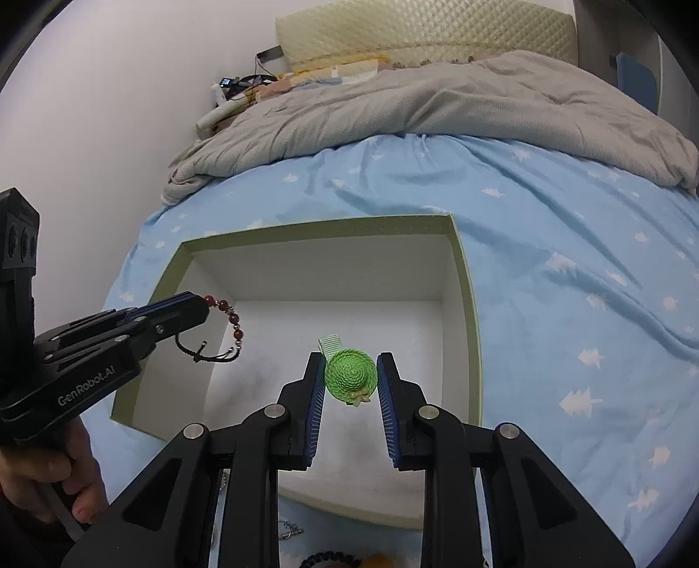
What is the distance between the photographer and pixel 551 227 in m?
0.264

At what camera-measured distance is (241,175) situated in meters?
0.548

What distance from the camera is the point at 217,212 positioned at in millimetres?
478

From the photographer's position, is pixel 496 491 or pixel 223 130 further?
pixel 223 130

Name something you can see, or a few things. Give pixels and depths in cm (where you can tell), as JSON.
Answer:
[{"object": "green hat clip", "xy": [351, 375], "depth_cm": 11.2}, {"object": "bead bracelet", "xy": [227, 326]}]

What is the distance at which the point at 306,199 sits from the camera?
0.408 metres

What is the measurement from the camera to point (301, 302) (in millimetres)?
288

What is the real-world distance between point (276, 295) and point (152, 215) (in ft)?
1.948

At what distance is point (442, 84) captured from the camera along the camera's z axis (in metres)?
0.399

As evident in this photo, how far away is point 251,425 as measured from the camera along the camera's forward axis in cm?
7.0

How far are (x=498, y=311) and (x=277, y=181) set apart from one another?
440 mm

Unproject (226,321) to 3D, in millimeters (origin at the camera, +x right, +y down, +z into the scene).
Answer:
(-141, 34, 293)

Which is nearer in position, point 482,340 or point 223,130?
point 482,340

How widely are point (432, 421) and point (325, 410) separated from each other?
0.167 m

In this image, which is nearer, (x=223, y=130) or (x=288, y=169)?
(x=288, y=169)

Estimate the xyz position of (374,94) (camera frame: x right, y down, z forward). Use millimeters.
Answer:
(59, -427, 463)

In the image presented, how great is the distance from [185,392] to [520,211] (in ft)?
1.464

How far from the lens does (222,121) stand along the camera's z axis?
1.174 m
